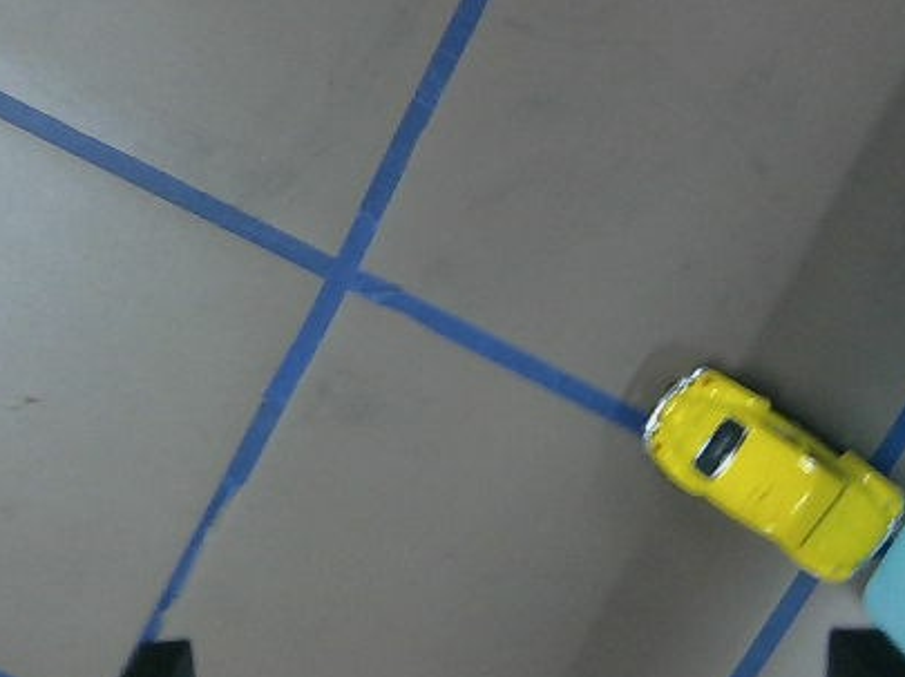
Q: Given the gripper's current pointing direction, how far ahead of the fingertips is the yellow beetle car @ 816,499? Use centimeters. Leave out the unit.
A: 24.2
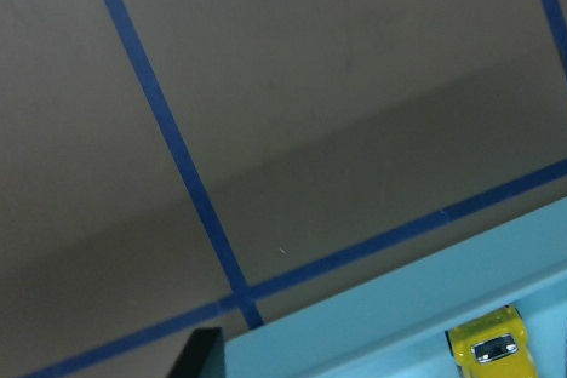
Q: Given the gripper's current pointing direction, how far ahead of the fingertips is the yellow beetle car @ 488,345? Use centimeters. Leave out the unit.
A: 16.3
